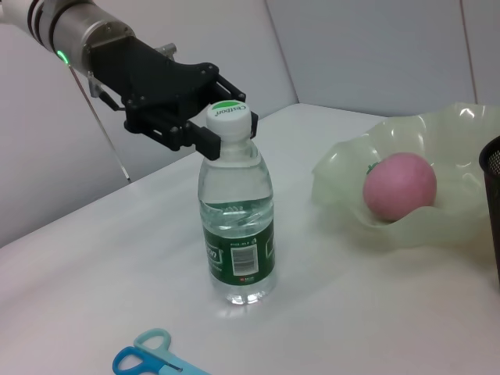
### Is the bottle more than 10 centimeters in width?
No.

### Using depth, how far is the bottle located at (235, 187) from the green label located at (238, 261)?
6.5 centimeters.

